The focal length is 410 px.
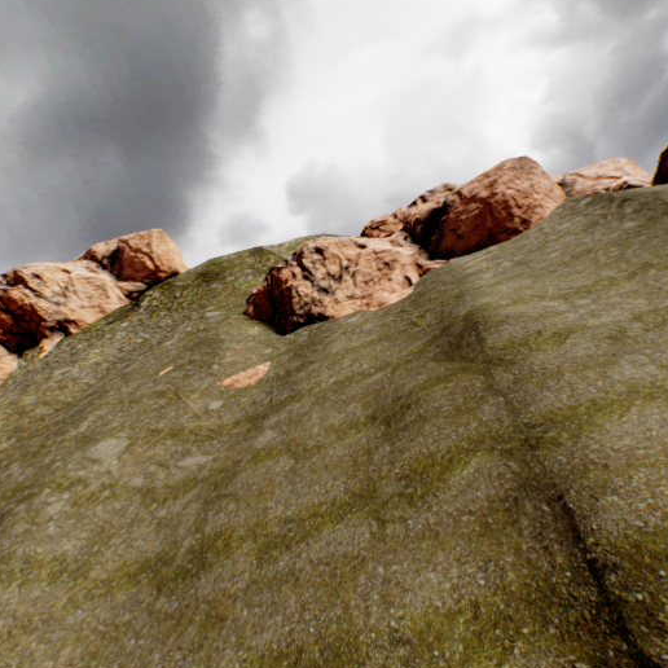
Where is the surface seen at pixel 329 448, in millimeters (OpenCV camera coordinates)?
(-111, 3289, 12237)

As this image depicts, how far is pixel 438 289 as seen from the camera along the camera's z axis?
790 inches

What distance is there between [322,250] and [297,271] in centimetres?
266

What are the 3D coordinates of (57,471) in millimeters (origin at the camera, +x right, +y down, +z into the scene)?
(-11492, 5686, 18048)

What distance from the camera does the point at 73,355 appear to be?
4061 cm

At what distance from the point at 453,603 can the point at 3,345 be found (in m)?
58.3

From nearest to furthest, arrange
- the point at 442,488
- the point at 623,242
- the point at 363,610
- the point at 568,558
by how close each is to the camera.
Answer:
the point at 568,558, the point at 363,610, the point at 442,488, the point at 623,242

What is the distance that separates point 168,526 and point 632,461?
12.2 metres

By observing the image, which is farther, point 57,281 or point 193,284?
point 57,281

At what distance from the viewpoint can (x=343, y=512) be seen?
9442mm

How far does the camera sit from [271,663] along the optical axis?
710 cm

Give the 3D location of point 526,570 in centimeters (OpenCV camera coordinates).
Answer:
(274, 333, 598)

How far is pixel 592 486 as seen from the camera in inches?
249

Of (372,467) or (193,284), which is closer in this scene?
(372,467)

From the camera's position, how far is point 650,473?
6011 millimetres

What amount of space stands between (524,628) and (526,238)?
65.5 feet

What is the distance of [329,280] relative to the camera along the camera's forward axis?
29793mm

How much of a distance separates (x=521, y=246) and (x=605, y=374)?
13.9 meters

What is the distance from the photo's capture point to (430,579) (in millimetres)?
6817

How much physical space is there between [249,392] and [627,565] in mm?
17208

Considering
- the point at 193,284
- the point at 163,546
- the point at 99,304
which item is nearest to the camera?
the point at 163,546

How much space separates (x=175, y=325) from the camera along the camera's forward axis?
1567 inches
